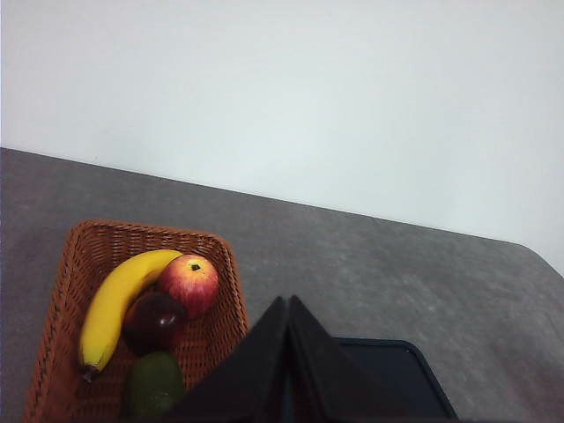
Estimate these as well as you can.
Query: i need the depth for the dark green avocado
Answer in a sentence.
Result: In this image, the depth of the dark green avocado is roughly 35.1 centimetres.
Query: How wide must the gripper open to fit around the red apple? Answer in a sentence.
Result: The estimated width of the red apple is 6.8 centimetres.
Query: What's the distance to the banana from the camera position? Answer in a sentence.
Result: The distance between the lens and the banana is 42.5 centimetres.
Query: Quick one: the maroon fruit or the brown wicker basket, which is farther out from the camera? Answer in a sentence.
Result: Of the two, the brown wicker basket and the maroon fruit, the farther is the brown wicker basket.
